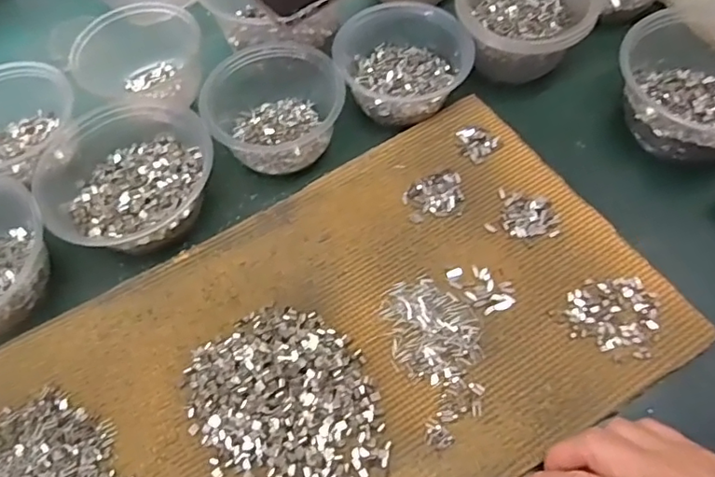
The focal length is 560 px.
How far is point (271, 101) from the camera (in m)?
0.441
